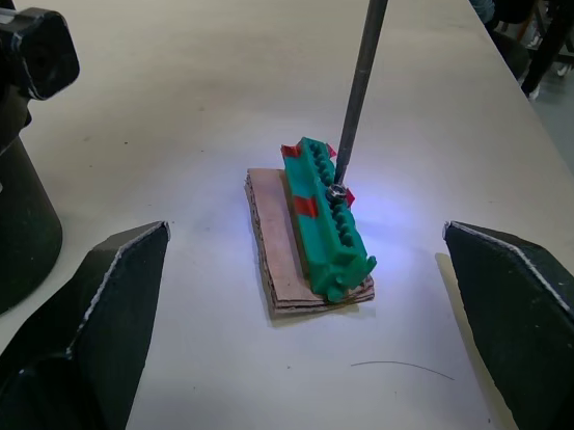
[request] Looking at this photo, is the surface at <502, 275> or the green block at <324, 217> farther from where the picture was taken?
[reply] the green block at <324, 217>
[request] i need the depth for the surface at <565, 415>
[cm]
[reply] 6.3 centimetres
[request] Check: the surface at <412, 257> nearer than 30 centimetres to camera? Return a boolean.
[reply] true
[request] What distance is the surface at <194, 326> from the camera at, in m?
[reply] 0.097 metres
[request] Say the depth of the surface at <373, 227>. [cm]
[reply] 11.9 centimetres
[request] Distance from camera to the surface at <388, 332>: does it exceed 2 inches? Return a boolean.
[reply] true
